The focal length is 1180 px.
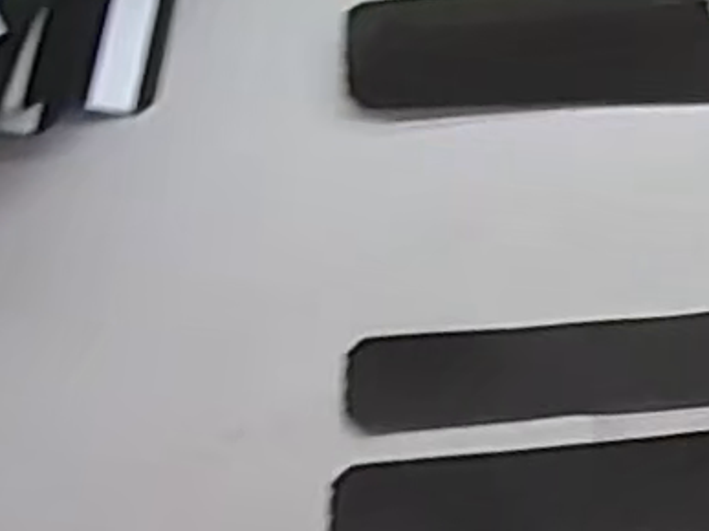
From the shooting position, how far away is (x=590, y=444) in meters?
0.37

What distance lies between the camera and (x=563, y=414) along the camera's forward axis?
38.0 cm

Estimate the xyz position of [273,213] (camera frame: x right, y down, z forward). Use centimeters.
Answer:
(-2.6, -1.9, 42.8)

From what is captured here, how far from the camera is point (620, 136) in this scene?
1.400 feet

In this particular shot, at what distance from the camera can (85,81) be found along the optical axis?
46.6 cm

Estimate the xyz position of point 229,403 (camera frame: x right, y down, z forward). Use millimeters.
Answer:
(-38, 43, 403)

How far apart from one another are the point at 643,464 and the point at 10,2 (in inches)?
10.94

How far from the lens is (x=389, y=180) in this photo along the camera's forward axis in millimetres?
426

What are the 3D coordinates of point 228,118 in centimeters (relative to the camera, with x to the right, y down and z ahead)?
(-4.5, -5.6, 45.4)

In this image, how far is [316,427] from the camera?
0.39 m

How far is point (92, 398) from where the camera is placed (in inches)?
16.18

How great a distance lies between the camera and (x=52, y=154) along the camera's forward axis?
1.501ft

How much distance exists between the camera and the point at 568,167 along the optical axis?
0.42 meters

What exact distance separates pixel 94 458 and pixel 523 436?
0.14 m
